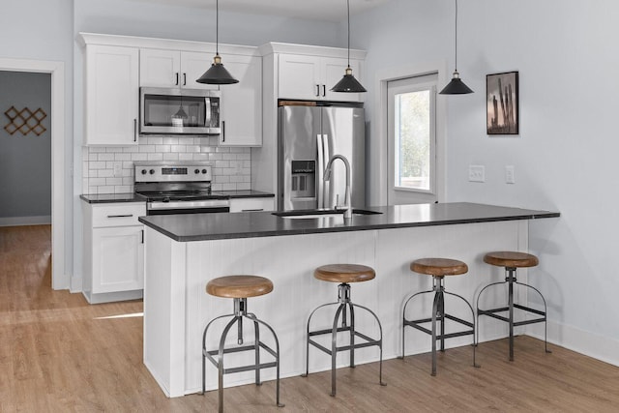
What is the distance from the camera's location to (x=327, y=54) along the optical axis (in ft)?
20.7

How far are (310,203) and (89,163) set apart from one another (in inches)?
81.8

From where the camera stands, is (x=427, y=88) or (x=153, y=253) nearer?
(x=153, y=253)

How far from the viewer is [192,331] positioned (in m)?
3.52

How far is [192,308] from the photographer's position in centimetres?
352

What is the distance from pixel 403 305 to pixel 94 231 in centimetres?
281

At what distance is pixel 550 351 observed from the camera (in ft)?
13.9

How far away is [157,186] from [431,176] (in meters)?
2.59

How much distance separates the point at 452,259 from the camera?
408cm

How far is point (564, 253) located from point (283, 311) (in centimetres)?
194

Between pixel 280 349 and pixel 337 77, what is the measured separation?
335 centimetres

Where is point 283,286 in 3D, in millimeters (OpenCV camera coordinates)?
(-148, 463, 3756)

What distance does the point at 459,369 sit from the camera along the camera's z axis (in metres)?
3.87

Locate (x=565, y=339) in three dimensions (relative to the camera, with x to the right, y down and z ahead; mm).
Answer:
(1698, 886, 4324)

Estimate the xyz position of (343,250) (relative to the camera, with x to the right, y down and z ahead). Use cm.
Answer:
(21, 26, 390)

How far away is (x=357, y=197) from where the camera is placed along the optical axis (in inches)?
249

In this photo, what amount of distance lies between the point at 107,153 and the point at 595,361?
442cm

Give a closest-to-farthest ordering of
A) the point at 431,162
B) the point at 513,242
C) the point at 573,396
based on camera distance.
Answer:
the point at 573,396
the point at 513,242
the point at 431,162

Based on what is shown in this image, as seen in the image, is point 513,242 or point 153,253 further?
point 513,242

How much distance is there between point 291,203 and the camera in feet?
20.0

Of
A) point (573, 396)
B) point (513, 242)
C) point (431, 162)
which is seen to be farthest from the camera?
point (431, 162)

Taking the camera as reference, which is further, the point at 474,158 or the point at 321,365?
the point at 474,158

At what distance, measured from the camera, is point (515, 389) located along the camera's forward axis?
140 inches
